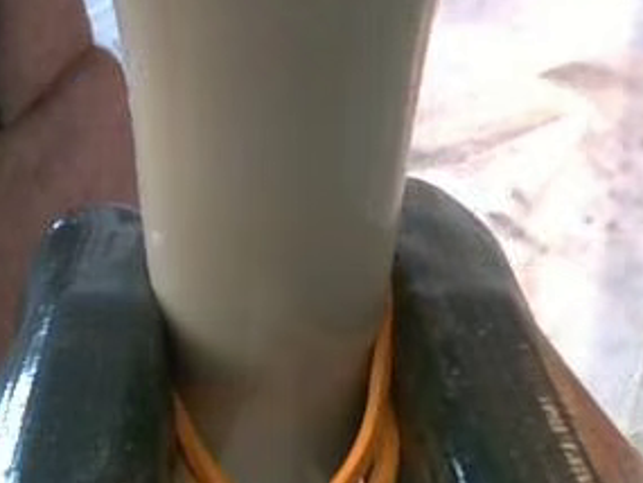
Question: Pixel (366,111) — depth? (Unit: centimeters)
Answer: The estimated depth of pixel (366,111) from the camera is 6.4cm.

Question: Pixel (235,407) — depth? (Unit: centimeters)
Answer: The camera is separated from pixel (235,407) by 7.6cm.

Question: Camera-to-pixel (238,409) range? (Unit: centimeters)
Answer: The camera is separated from pixel (238,409) by 7.6cm.

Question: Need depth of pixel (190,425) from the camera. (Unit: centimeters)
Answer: In this image, the depth of pixel (190,425) is roughly 7.7cm.

